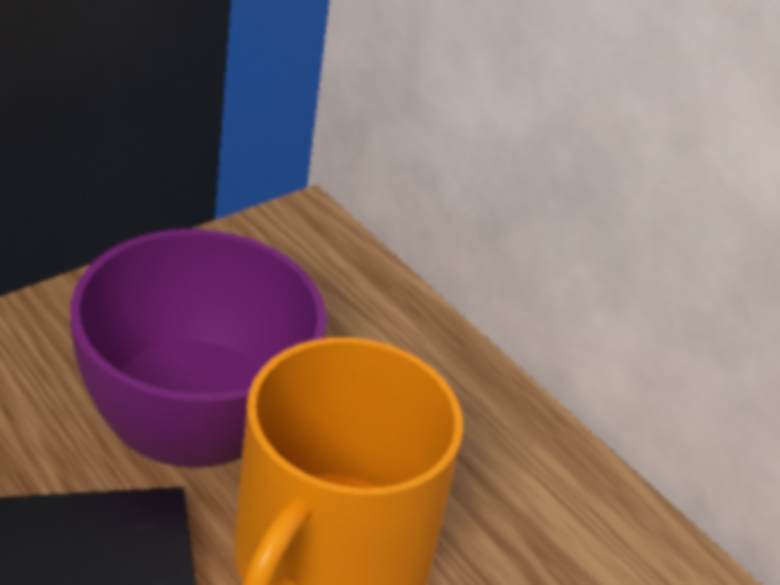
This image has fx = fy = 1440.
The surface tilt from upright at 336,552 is 0°.
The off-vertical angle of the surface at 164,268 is 9°.
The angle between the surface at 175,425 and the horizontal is 81°.
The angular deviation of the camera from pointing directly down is 50°.
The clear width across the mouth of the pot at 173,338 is 10.3 cm.
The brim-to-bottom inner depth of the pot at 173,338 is 5.4 cm.
